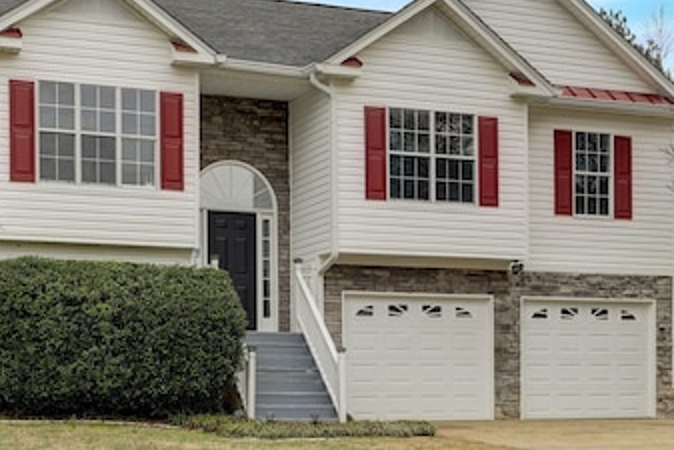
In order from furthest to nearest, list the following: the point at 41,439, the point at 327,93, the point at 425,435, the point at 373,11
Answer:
the point at 373,11 > the point at 327,93 > the point at 425,435 > the point at 41,439

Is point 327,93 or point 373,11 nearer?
point 327,93

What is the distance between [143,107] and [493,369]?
22.6 ft

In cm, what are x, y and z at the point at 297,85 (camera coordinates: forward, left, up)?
(1916, 60, 211)

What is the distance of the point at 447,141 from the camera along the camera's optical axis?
19388 mm

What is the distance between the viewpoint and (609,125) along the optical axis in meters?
21.3

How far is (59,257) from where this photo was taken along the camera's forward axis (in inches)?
685

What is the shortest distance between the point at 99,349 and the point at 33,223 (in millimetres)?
2202

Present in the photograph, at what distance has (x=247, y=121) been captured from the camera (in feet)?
65.5

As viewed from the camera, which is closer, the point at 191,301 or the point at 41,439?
the point at 41,439

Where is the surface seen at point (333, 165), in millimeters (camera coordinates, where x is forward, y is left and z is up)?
(18596, 59, 875)

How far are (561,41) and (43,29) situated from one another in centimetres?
874

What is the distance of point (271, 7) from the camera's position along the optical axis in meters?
21.9

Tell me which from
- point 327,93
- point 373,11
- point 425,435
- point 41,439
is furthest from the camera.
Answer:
point 373,11

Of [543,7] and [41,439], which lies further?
[543,7]

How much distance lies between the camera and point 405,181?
19.1 meters

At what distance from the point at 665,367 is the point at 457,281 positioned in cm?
425

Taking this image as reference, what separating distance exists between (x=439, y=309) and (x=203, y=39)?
549 cm

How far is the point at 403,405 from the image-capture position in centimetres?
1942

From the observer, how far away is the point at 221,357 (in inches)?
648

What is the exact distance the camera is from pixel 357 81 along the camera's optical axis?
18789mm

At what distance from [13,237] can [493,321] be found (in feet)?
25.1

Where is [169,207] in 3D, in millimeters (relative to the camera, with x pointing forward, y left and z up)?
(17813, 2347, 252)
